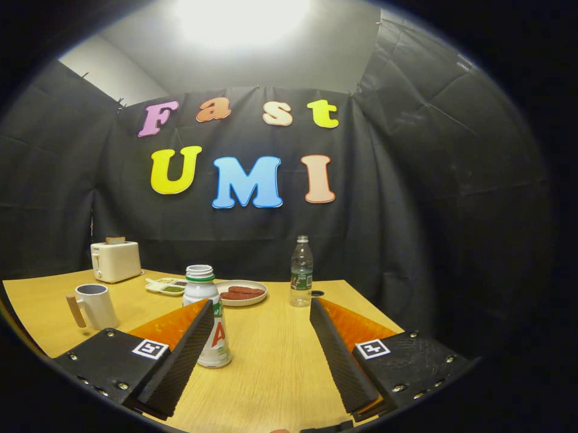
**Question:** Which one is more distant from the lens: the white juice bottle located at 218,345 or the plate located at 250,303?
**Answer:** plate

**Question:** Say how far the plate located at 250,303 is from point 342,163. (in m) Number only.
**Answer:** 0.912

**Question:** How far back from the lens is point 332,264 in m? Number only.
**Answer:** 0.983

